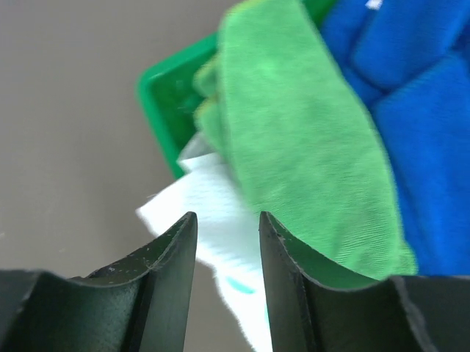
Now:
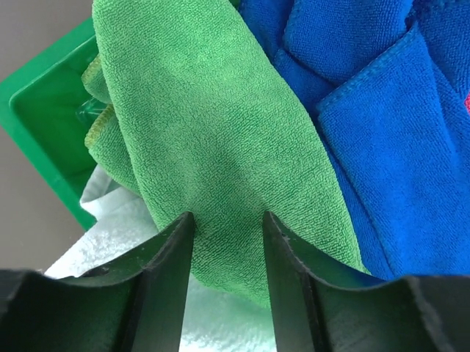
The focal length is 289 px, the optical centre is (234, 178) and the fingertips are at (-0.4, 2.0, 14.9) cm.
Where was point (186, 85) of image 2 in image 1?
[277, 82]
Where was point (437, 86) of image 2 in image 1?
out of view
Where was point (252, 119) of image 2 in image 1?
[323, 108]
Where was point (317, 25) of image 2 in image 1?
[378, 49]
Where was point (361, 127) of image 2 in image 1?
[409, 124]
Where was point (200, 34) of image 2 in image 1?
[290, 49]
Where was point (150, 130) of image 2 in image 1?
[246, 110]
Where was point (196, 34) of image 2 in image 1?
[288, 49]
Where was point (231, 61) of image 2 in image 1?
[310, 69]
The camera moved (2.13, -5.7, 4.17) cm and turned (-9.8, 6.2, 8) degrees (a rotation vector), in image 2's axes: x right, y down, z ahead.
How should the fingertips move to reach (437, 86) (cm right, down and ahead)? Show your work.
Same point in image 1: out of view, so can't triangulate
Depth by eye ≈ 14.3 cm
Right of the camera ≈ 10.2 cm
Down from the camera ≈ -4.6 cm
Offset = (right, down, depth) − fingertips = (10.2, -4.6, 14.3) − (-0.4, 2.0, 14.9) = (10.6, -6.6, -0.6) cm
Between the fingers? no
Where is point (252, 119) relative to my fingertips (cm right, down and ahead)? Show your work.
Same point in image 1: (323, 108)
Lens distortion: small
With the camera's turn undone = (323, 108) rotated by (9.8, -6.2, -8) degrees = (280, 45)
Shift in y = 45 − 119 = -74 px
Pixels from centre = 45 − 178 = -133 px
Depth = (focal length × move down − pixels from centre × move ahead) / shift = (289 × (-5.7) − (-133) × 4.17) / (-74) = (-1647.3 − (-554.61)) / (-74) = -1092.69 / (-74) = 14.8 cm
Right of the camera = (x − centre x) × depth / focal length = (252 − 234) × 14.8 / 289 = 0.9 cm
Down from the camera = (y − centre y) × depth / focal length = (119 − 178) × 14.8 / 289 = -3.0 cm
Offset = (right, down, depth) − fingertips = (0.9, -3.0, 14.8) − (-0.4, 2.0, 14.9) = (1.3, -5.0, -0.1) cm
Between the fingers? no
